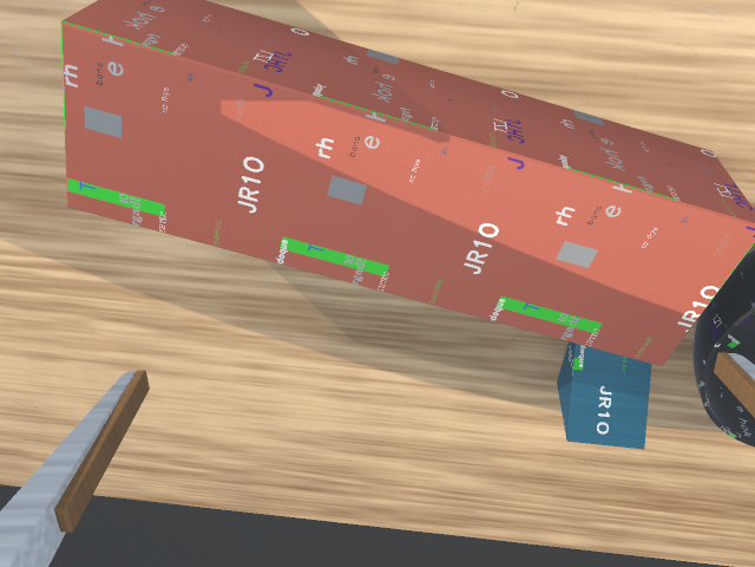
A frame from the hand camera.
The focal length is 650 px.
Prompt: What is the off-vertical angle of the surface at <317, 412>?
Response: about 90°

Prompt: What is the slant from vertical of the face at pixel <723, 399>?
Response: about 14°

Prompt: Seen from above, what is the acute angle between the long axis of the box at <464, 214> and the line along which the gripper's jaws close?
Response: about 16°

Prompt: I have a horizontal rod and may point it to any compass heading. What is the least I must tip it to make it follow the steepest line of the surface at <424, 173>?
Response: about 0°

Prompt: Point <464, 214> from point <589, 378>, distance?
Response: about 14.9 cm

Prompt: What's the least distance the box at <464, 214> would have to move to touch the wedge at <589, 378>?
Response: about 2.2 cm

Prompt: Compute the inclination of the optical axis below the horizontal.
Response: about 53°

